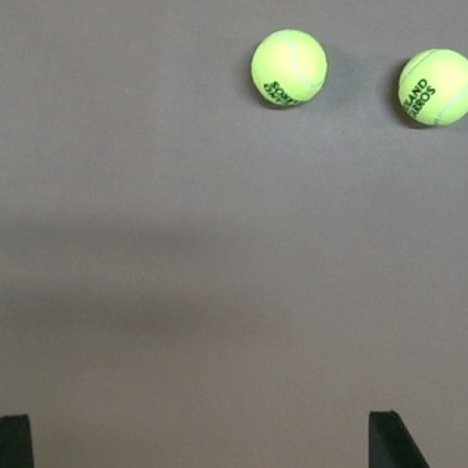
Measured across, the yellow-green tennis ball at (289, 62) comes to 6.6 cm.
